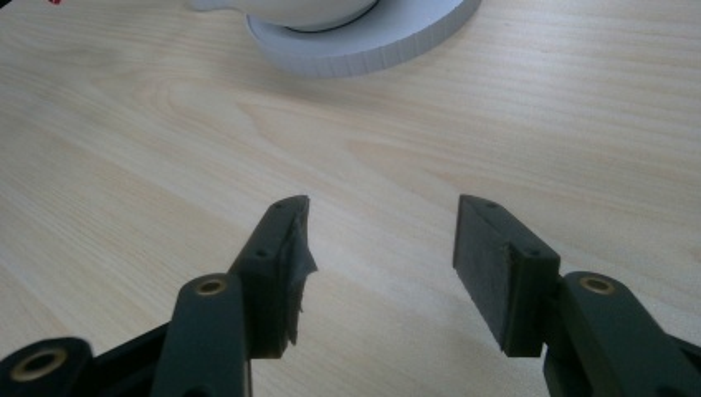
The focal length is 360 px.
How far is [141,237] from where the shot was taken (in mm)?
189

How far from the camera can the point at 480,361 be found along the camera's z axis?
0.401 ft

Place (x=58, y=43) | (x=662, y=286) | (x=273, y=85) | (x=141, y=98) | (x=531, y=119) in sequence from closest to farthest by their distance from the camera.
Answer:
1. (x=662, y=286)
2. (x=531, y=119)
3. (x=273, y=85)
4. (x=141, y=98)
5. (x=58, y=43)

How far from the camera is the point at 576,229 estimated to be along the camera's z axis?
0.453 feet

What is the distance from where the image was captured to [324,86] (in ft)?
0.711

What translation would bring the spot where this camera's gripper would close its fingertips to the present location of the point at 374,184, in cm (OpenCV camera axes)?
(0.3, -1.3, 5.9)

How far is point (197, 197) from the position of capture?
0.194 metres

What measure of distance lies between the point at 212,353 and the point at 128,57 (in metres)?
0.325

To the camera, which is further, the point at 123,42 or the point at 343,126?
the point at 123,42

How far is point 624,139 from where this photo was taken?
0.153 metres

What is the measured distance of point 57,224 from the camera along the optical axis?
8.26 inches

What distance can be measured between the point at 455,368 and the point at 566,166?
96 millimetres

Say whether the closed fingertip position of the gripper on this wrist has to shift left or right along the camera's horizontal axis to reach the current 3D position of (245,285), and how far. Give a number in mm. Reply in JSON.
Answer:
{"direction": "left", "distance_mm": 29}

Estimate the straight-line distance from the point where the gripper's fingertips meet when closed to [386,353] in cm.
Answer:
5.4

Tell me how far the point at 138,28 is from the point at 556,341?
0.382 meters

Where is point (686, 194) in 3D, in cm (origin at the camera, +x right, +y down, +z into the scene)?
(12.7, -0.1, 13.5)

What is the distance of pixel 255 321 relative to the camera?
0.072 metres

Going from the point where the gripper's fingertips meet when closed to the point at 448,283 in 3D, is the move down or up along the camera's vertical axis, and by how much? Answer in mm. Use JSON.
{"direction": "down", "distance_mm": 26}

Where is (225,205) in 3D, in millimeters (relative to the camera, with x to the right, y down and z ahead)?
(-64, 4, 186)

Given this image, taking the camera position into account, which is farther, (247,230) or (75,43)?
(75,43)

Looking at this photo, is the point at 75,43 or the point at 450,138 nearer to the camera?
the point at 450,138

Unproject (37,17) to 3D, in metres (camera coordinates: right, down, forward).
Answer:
(-0.339, -0.196, 0.388)

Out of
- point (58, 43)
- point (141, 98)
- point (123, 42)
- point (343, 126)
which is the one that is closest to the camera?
point (343, 126)

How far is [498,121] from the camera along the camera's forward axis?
0.174m

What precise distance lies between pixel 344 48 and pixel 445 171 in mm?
99

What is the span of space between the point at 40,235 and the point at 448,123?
0.785 feet
